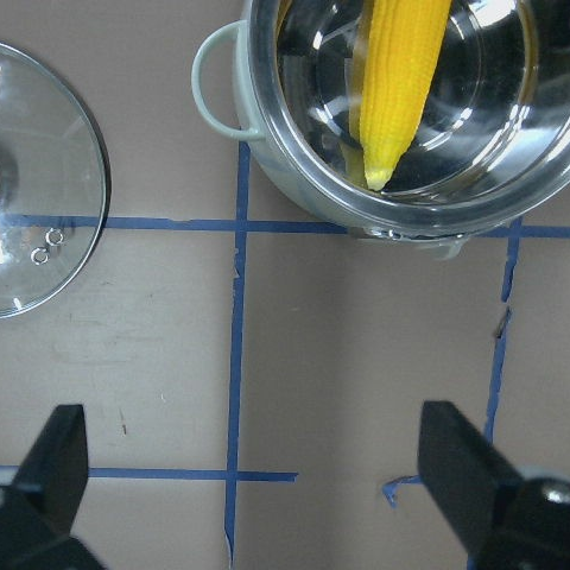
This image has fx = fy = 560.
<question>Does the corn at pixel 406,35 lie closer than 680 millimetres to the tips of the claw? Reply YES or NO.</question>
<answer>YES.</answer>
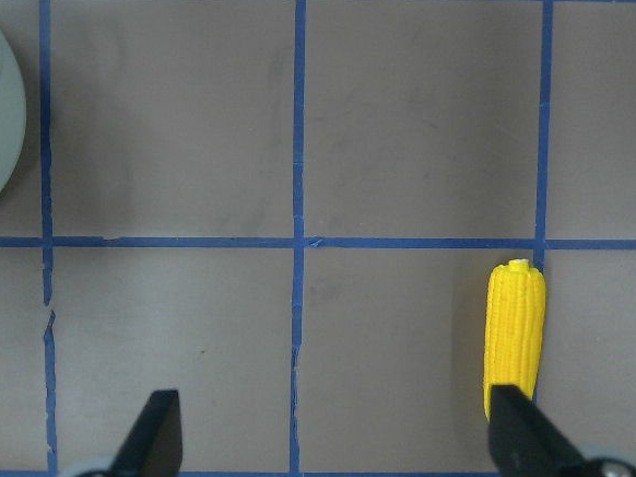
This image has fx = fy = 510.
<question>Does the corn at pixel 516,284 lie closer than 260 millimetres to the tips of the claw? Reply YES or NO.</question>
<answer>NO.</answer>
